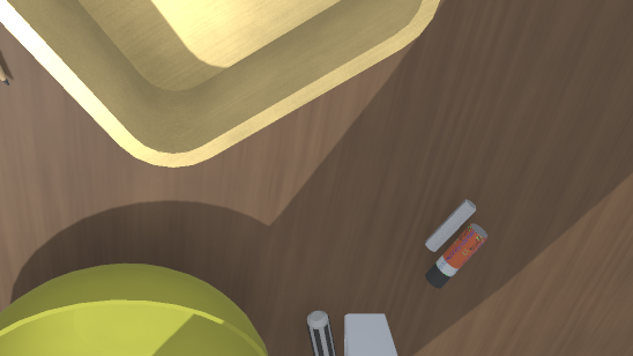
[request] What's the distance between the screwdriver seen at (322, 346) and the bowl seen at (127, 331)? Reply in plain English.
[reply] A string stretched from the screwdriver seen at (322, 346) to the bowl seen at (127, 331) would measure 13.3cm.
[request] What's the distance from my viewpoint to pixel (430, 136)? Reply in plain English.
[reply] The estimated depth of pixel (430, 136) from the camera is 34.3cm.
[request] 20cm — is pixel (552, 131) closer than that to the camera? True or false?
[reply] false
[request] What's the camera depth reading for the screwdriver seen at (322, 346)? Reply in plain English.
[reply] From the lens, the screwdriver seen at (322, 346) is about 41.7cm away.
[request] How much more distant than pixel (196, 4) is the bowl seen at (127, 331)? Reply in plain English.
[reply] The camera's distance to the bowl seen at (127, 331) is greater than its distance to pixel (196, 4) by 11.8cm.
